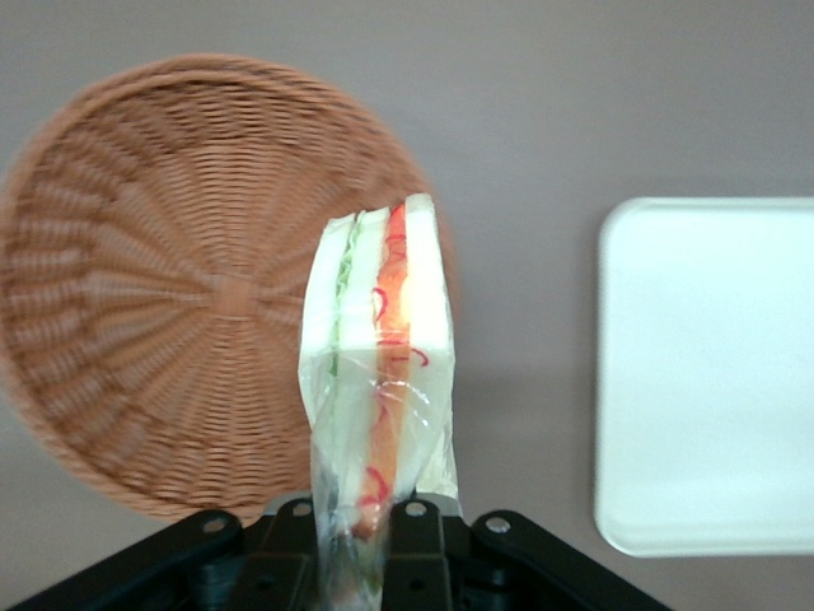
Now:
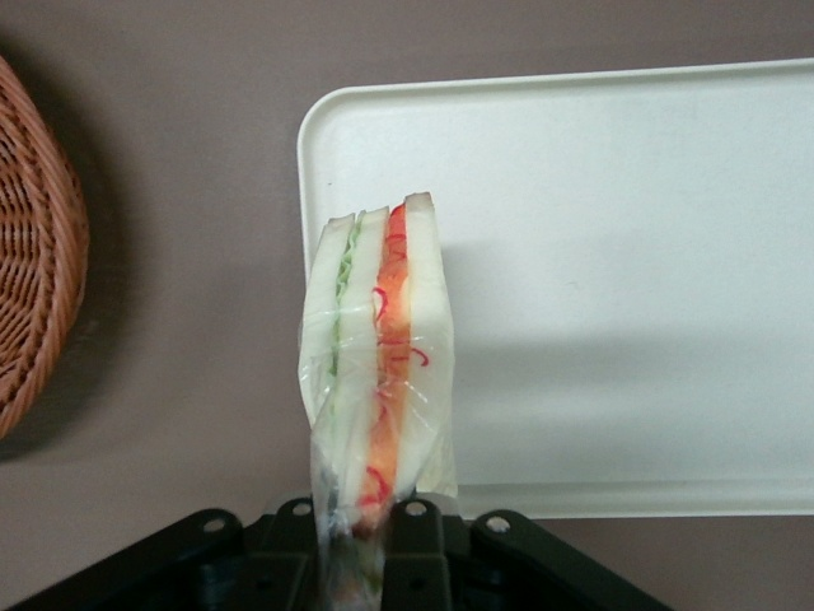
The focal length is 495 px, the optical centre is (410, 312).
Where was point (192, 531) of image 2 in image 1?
on the gripper
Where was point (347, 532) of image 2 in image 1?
moved
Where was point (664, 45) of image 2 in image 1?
out of view
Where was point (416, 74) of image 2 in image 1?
[699, 191]
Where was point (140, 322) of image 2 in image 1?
hidden
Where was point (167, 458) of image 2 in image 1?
hidden
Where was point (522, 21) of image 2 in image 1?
[784, 156]
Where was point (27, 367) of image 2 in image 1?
hidden
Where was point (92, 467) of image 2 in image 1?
hidden
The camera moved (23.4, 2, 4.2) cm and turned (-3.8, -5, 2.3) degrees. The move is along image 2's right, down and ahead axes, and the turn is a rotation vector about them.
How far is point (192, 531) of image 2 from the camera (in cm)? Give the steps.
Match in image 1: it moves with the camera, so can't triangulate
Depth ~ 10.6 cm
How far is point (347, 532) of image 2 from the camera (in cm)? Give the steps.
Match in image 1: it moved, so can't triangulate
Depth ~ 12.2 cm
